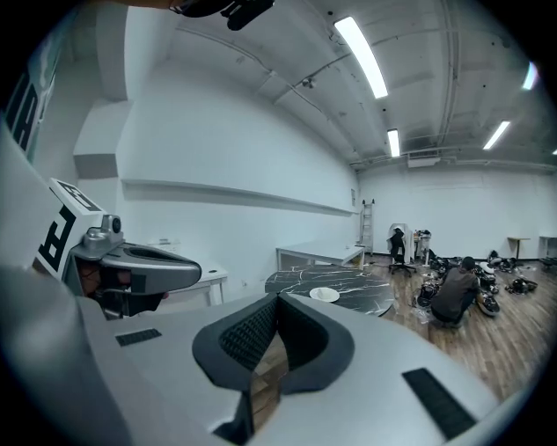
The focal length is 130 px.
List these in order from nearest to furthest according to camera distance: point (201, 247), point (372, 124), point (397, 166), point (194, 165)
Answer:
1. point (194, 165)
2. point (201, 247)
3. point (372, 124)
4. point (397, 166)

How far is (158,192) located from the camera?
38.19 inches

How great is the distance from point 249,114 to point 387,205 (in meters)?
4.644

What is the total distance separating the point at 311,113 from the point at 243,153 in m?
1.732

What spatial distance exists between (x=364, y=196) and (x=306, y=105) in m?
3.753

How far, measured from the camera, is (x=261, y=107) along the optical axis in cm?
158.8

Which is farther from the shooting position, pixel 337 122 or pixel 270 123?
pixel 337 122

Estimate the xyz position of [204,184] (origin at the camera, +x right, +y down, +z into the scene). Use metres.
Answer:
(-0.693, -0.365, 1.135)

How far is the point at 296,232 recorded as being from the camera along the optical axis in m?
2.243

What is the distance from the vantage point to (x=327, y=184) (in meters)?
2.766

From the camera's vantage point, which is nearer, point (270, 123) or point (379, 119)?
point (270, 123)

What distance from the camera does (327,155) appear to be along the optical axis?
9.400 feet

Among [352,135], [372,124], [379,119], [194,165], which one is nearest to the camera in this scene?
[194,165]

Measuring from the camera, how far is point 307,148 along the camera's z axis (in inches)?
90.58

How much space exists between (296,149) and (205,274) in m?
2.181

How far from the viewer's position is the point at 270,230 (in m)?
1.861

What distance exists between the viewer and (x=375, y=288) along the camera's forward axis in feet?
2.055

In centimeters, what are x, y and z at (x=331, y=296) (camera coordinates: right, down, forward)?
(27.0, 37.4, 60.3)

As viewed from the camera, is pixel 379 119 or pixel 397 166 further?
pixel 397 166

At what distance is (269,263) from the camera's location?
183.4cm

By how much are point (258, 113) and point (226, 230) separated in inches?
64.87

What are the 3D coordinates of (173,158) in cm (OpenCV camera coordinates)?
(-91.5, -56.5, 92.6)

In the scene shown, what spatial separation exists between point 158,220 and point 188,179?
465 mm
